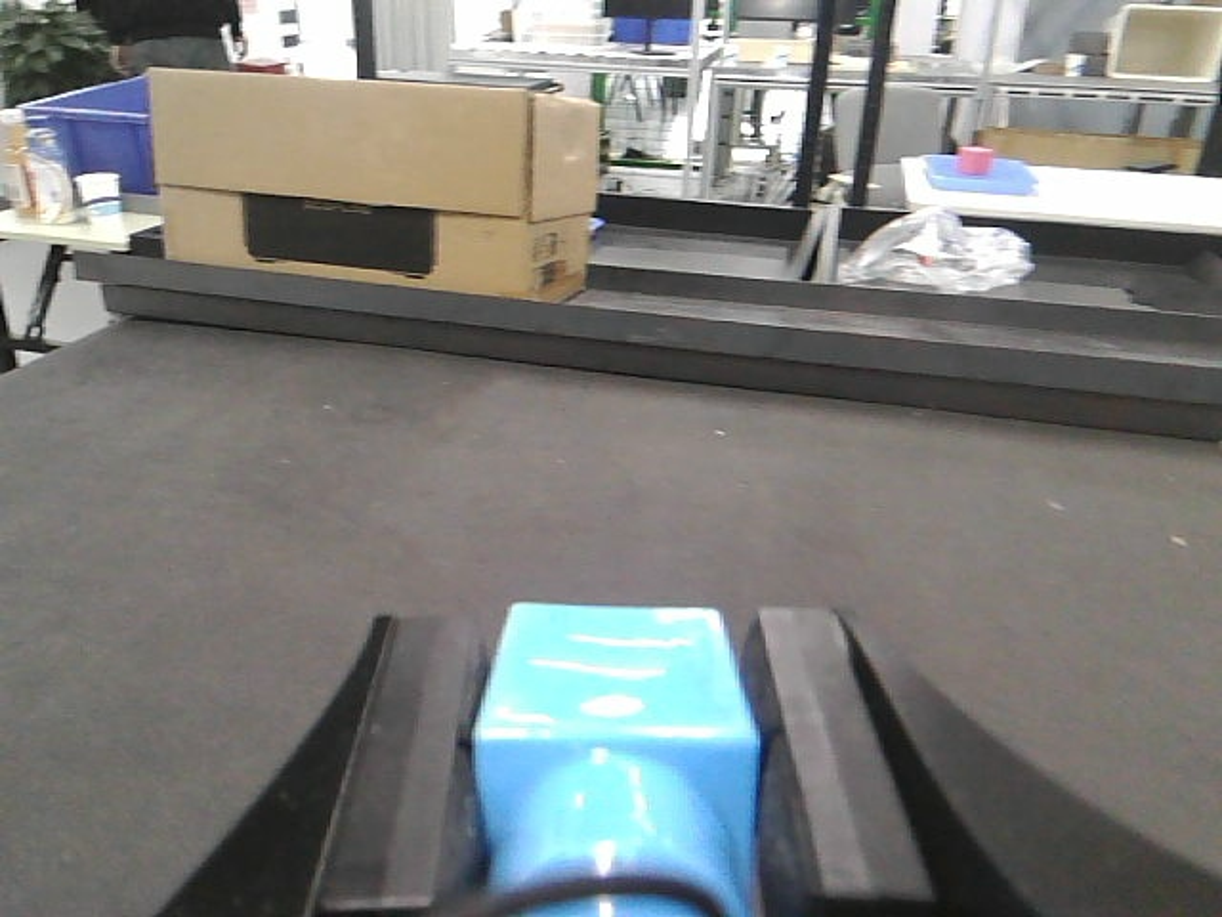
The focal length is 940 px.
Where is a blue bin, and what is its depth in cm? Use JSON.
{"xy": [86, 119], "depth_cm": 172.8}
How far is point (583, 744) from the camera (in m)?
0.09
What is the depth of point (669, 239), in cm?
188.8
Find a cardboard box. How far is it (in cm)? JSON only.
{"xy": [363, 182], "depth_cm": 105.9}
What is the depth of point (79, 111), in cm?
172.0
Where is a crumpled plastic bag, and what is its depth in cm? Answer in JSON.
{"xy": [927, 249], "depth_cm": 168.4}
